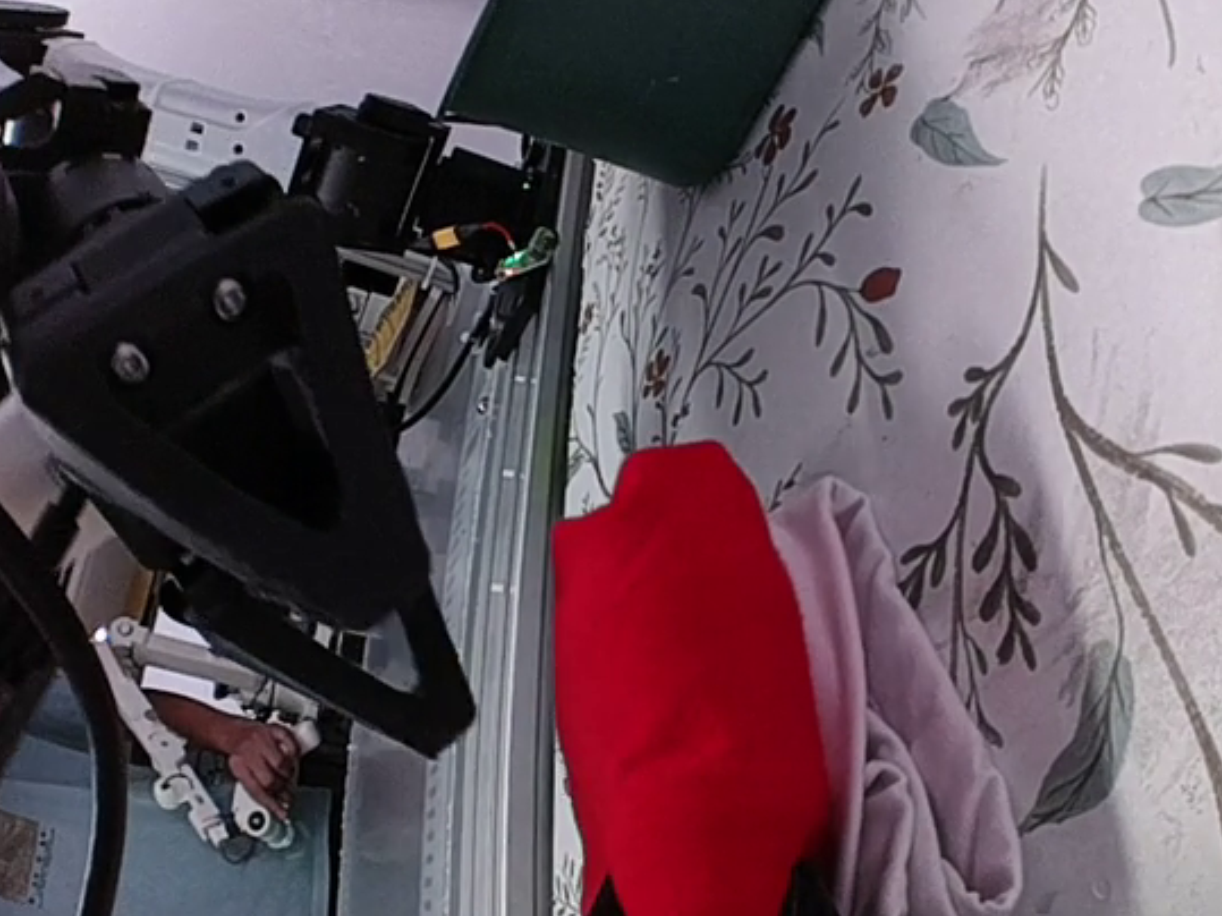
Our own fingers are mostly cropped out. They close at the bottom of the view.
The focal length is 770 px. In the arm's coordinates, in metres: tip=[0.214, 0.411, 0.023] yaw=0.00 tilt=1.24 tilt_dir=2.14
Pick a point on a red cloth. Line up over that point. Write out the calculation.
Red cloth: pixel (683, 679)
Spot straight below the gripper: (862, 883)
Error right in the image ≈ 0.018 m (measured parallel to the ground, though from here the point appears left of the landing spot)
Error up in the image ≈ 0.024 m
Image right, in the arm's axes = (cos(yaw), sin(yaw)) = (cos(0.00), sin(0.00)) = (1.000, 0.000)
Image up, in the arm's axes = (-sin(yaw), cos(yaw)) = (0.000, 1.000)
Move = error right · image right + error up · image up = 0.018 · (1.000, 0.000) + 0.024 · (0.000, 1.000) = (0.018, 0.024) m
New position = tip + move = (0.214, 0.411) + (0.018, 0.024) = (0.232, 0.435) m
Length of the move = √(0.018² + 0.024²) = 0.030 m
Lined up before moving (within 0.02 m)? 0.030 ≥ 0.02, so no
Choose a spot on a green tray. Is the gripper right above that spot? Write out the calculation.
Green tray: pixel (638, 62)
Spot straight below the gripper: (862, 883)
Error right in the image ≈ -0.010 m
Error up in the image ≈ 0.191 m
Image right, in the arm's axes = (cos(yaw), sin(yaw)) = (cos(0.00), sin(0.00)) = (1.000, 0.000)
Image up, in the arm's axes = (-sin(yaw), cos(yaw)) = (0.000, 1.000)
Move = error right · image right + error up · image up = -0.010 · (1.000, 0.000) + 0.191 · (0.000, 1.000) = (-0.010, 0.191) m
New position = tip + move = (0.214, 0.411) + (-0.010, 0.191) = (0.204, 0.602) m
Length of the move = √((-0.010)² + 0.191²) = 0.191 m
Lined up (within 0.02 m)? 0.191 ≥ 0.02, so no
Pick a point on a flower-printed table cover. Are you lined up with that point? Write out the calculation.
Flower-printed table cover: pixel (1055, 264)
Spot straight below the gripper: (862, 883)
Error right in the image ≈ 0.054 m
Error up in the image ≈ 0.081 m
Image right, in the arm's axes = (cos(yaw), sin(yaw)) = (cos(0.00), sin(0.00)) = (1.000, 0.000)
Image up, in the arm's axes = (-sin(yaw), cos(yaw)) = (0.000, 1.000)
Move = error right · image right + error up · image up = 0.054 · (1.000, 0.000) + 0.081 · (0.000, 1.000) = (0.054, 0.081) m
New position = tip + move = (0.214, 0.411) + (0.054, 0.081) = (0.268, 0.492) m
Length of the move = √(0.054² + 0.081²) = 0.097 m
Lined up (within 0.02 m)? 0.097 ≥ 0.02, so no
